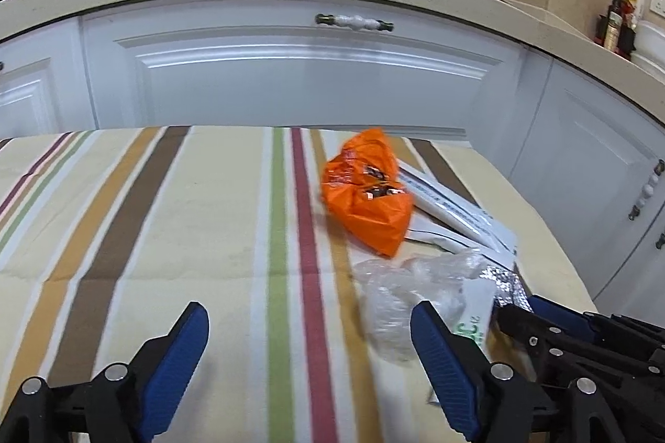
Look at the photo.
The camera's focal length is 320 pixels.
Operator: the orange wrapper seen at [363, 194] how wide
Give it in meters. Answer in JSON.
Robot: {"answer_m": 0.052}
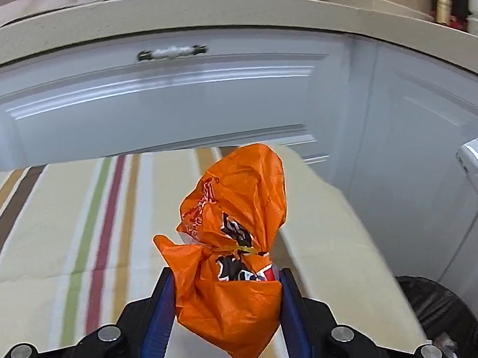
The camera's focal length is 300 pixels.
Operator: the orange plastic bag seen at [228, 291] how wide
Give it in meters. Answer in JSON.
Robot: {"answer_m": 0.046}
